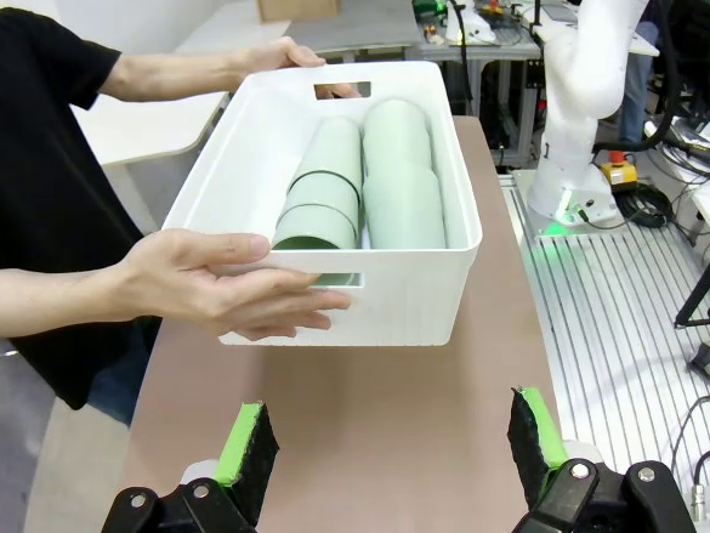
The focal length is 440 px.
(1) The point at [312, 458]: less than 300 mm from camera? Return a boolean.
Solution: False
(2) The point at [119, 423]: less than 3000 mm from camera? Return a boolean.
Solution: True
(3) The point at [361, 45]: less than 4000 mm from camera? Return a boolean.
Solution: True
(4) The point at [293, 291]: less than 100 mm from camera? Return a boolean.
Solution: False
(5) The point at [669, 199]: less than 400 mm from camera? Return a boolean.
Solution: False
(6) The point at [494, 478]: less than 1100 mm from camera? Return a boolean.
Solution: True
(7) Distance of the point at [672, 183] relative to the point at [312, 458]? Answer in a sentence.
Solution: It's about 1055 mm.
